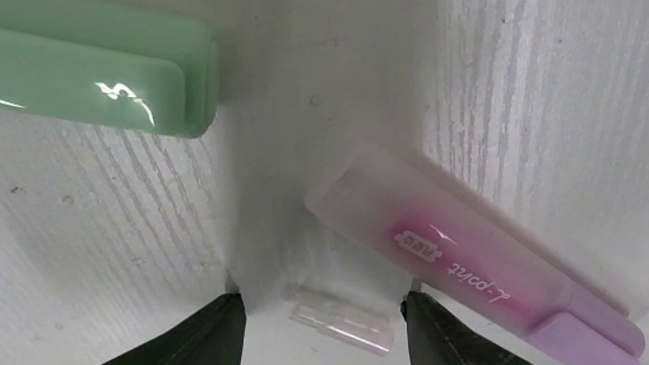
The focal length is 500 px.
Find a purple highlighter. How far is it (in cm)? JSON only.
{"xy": [384, 199], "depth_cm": 11.4}
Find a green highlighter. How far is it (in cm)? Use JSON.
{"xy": [36, 51], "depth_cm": 8.5}
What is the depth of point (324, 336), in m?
0.161
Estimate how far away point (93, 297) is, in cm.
14.6
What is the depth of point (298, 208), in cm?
12.7
